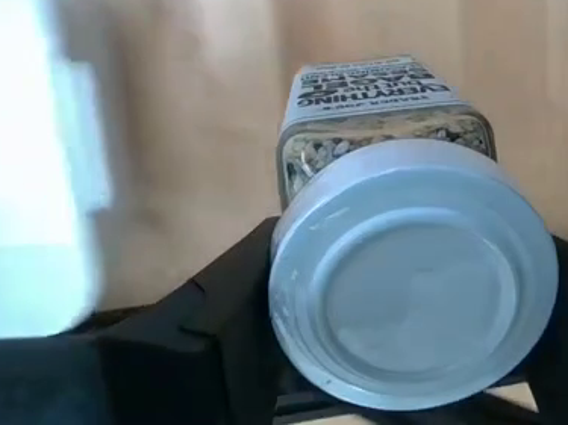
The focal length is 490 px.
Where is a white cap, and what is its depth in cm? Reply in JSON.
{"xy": [412, 277], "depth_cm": 7.3}
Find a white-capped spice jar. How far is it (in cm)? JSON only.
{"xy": [386, 129], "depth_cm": 9.0}
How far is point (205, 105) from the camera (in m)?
0.241
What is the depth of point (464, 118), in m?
0.092
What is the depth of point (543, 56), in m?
0.256
